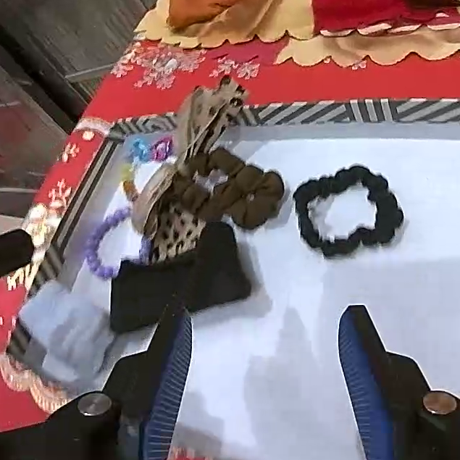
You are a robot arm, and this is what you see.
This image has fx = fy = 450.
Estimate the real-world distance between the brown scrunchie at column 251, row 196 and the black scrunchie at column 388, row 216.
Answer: ~9.2 centimeters.
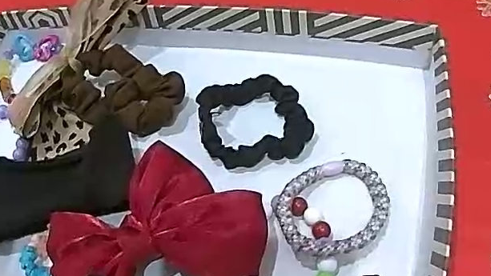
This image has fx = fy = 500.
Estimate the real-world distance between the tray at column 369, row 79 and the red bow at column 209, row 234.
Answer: ~14.6 centimeters.
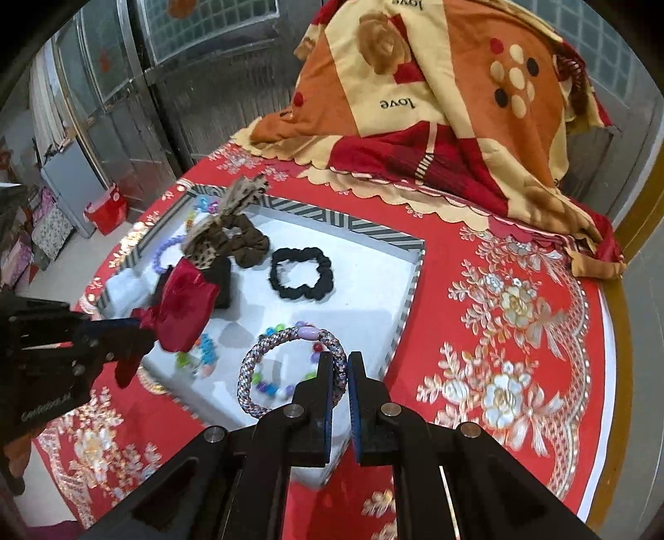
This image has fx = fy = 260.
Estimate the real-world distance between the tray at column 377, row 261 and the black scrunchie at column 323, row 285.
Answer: ~6.5 centimeters.
